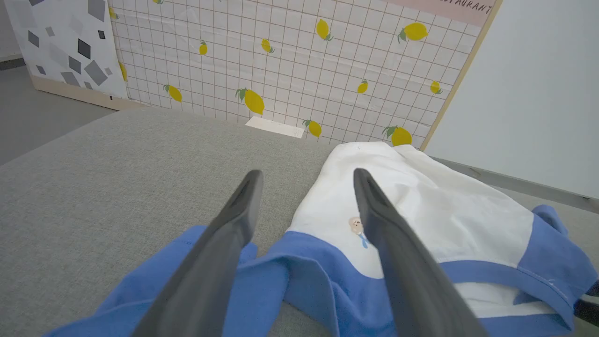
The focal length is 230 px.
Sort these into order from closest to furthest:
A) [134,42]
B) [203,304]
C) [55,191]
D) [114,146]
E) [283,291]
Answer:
1. [203,304]
2. [283,291]
3. [55,191]
4. [114,146]
5. [134,42]

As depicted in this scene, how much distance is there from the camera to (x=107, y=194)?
0.740 ft

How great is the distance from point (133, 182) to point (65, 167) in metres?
0.091

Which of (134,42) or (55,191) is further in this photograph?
(134,42)

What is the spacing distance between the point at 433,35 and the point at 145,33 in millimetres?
977

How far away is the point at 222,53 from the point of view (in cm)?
80.6

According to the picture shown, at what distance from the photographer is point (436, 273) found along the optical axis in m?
0.060

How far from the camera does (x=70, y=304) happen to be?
0.472 ft

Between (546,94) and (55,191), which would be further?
(546,94)

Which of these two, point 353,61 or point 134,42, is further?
point 134,42

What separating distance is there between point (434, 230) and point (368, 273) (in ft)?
0.300

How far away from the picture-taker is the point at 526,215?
223mm

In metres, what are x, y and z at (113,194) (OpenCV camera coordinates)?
(-0.189, 0.034, 0.228)

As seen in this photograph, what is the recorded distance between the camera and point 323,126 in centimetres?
89.6

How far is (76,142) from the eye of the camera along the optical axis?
11.66 inches

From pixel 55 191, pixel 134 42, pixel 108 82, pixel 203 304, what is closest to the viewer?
pixel 203 304

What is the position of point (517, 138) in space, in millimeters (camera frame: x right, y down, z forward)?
(972, -95, 979)

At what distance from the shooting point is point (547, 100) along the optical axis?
877 mm

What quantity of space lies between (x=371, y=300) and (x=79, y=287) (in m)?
0.212

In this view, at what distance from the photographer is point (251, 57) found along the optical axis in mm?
799

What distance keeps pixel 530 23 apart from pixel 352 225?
1082 mm

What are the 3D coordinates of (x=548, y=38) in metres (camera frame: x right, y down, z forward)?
(0.908, -0.442, 0.773)

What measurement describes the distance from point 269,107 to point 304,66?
0.206 meters
